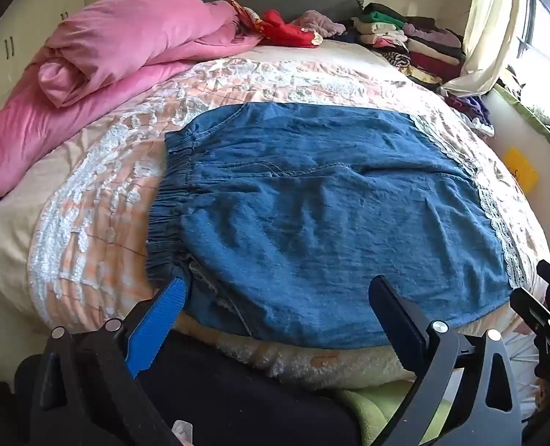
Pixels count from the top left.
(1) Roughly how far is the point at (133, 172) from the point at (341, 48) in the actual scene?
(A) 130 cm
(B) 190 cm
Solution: (A) 130 cm
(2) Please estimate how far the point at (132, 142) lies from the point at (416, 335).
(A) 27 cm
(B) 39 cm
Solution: (B) 39 cm
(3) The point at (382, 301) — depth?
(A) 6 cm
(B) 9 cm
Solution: (B) 9 cm
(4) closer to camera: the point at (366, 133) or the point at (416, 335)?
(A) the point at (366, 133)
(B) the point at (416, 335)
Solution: (B) the point at (416, 335)
